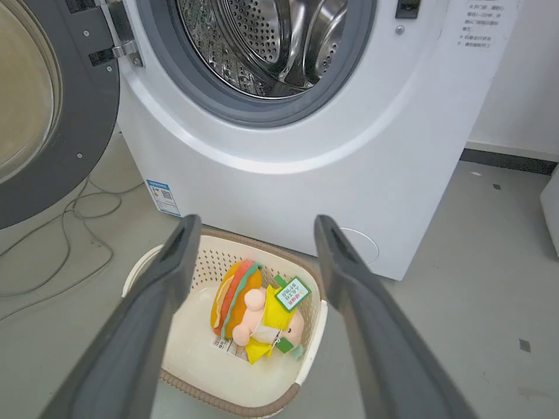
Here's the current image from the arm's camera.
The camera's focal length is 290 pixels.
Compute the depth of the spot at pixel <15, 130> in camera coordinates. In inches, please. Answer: 14.3 in
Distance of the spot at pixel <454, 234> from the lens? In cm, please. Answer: 71.5 cm
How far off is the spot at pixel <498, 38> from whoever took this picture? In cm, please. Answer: 28.7 cm
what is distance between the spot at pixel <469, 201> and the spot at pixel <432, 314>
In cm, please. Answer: 37.1 cm
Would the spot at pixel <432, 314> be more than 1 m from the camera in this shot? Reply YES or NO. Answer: NO
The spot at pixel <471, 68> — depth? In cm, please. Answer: 31.2 cm
